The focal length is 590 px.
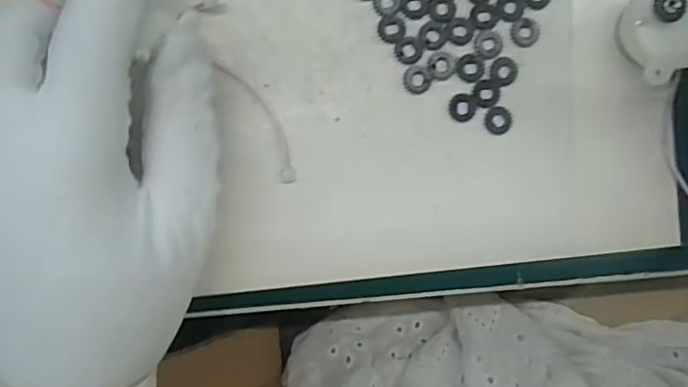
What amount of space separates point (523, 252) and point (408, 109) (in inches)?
2.78

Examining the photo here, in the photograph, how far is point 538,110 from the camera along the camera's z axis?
0.223 m

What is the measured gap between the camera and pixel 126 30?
0.180 meters

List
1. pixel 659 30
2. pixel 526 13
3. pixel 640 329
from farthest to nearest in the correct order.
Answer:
1. pixel 640 329
2. pixel 526 13
3. pixel 659 30

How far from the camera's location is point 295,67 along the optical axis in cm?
22.0

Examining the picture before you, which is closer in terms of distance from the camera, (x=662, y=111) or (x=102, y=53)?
(x=102, y=53)

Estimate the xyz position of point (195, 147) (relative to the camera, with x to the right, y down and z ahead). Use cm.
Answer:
(-4.7, -1.5, 18.8)

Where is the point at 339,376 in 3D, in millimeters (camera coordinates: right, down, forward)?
(-3, 115, 368)

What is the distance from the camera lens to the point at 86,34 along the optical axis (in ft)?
0.569

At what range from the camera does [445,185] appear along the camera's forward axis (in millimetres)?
224

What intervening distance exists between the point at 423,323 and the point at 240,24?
0.783ft

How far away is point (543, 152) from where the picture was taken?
0.225m

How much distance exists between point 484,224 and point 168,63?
0.128 m

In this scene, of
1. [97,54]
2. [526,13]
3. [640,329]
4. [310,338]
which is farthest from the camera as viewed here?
[310,338]

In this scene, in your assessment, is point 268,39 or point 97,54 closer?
point 97,54

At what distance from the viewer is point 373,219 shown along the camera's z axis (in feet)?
0.734

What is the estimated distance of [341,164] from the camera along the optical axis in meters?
0.221

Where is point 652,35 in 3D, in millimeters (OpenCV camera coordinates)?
(104, -53, 197)

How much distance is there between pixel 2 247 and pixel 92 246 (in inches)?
1.08

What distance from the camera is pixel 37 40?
0.177 meters

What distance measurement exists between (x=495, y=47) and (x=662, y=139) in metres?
0.074

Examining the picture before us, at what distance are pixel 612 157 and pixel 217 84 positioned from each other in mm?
153
